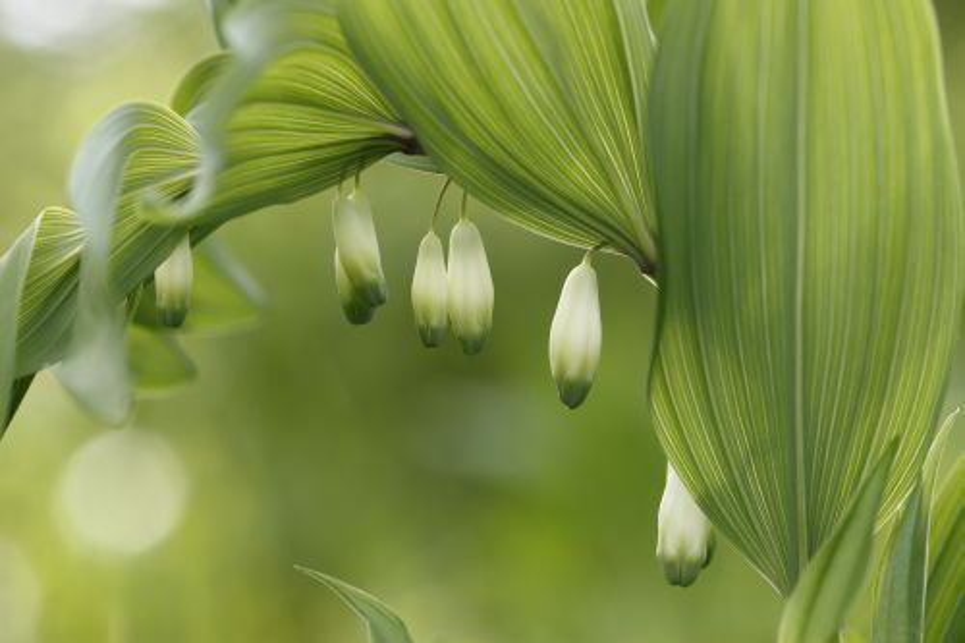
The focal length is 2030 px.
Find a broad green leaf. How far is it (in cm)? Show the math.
Pixel: (99, 224)
Edge pixels: (87, 406), (137, 105)
Size in the image = √((137 − 87)² + (406 − 105)²) = 305 px
True size ≈ 4.2 cm
Distance from the camera = focal length × true size ÷ size in the image = 2030 × 4.2 ÷ 305 = 28.0 cm
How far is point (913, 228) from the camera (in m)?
0.250
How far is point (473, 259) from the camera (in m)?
0.292
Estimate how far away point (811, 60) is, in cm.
24.7
